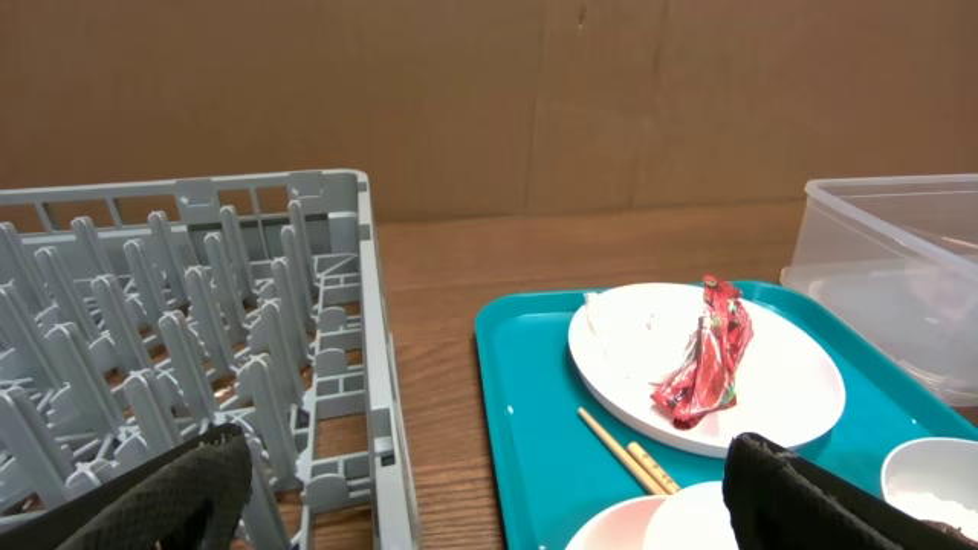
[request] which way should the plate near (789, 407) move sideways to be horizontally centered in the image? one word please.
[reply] left
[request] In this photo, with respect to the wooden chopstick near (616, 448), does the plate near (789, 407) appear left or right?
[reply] right
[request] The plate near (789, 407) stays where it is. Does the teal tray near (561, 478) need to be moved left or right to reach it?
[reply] right
